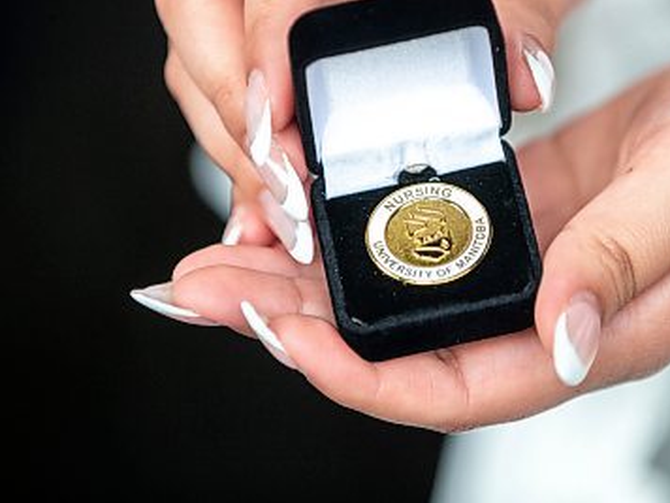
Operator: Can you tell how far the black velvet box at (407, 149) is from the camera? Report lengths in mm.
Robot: About 466mm
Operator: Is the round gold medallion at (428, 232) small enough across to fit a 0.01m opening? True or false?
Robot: False
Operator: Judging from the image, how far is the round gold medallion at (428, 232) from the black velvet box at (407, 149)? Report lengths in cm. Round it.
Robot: About 3cm
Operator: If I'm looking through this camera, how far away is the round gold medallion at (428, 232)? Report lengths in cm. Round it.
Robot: About 44cm
